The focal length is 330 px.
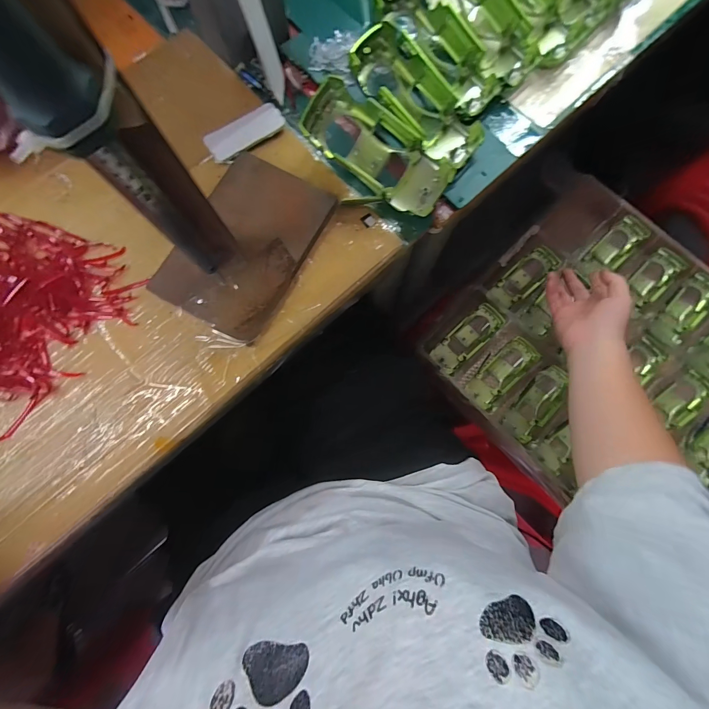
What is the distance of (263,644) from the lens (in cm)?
22.7

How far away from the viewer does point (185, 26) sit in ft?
1.095

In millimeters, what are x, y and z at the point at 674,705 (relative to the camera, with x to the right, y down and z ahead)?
(143, 157, 147)

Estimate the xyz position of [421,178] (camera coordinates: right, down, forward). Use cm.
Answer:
(6.0, -15.7, 29.3)

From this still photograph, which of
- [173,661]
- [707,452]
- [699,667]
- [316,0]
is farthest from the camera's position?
[707,452]

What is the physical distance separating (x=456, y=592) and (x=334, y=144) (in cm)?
37.9

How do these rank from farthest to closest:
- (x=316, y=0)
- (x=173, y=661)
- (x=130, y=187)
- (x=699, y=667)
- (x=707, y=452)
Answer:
(x=707, y=452)
(x=316, y=0)
(x=173, y=661)
(x=699, y=667)
(x=130, y=187)

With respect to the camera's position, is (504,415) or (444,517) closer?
(444,517)

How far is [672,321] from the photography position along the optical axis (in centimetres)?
59.5

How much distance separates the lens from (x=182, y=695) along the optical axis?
21.2 cm

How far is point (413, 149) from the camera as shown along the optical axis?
11.17 inches

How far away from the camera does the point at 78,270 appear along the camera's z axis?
28.1cm

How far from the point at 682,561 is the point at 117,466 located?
41.4 cm

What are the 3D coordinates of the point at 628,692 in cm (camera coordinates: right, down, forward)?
(13.1, 16.2, 15.7)

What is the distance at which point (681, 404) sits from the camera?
1.786ft

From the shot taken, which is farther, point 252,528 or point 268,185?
point 252,528

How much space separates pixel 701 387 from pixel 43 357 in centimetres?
86.9

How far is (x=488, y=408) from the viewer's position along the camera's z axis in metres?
0.548

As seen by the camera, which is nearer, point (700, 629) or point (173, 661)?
point (700, 629)

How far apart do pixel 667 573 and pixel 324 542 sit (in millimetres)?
260

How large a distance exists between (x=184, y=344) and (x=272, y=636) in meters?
0.227

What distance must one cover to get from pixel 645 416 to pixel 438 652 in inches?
12.94

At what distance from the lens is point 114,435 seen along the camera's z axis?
261mm
